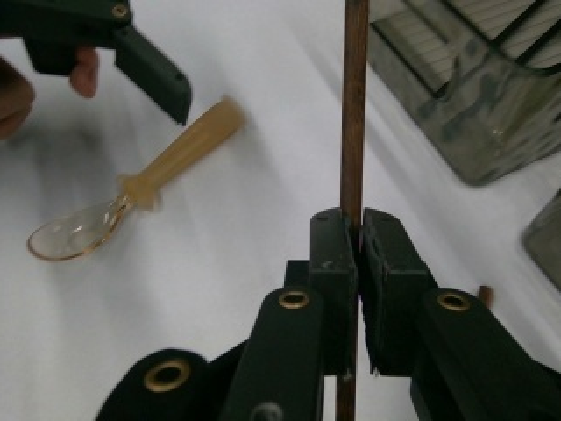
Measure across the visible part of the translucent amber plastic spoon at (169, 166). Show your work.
Actual size ≈ 12.9 cm
Endpoints: (41, 257), (243, 115)
Size in the image = sqrt((243 - 41)^2 + (257 - 115)^2) = 247 px
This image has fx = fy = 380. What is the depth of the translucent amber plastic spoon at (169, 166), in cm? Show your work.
Distance = focal length * actual size / size in the image = 380 * 12.9 / 247 = 19.8 cm
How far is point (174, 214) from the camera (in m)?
0.21
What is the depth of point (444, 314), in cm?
6.4
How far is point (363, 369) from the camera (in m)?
0.16
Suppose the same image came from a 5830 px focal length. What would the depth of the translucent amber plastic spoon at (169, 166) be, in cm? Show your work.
Distance = focal length * actual size / size in the image = 5830 * 12.9 / 247 = 304.5 cm
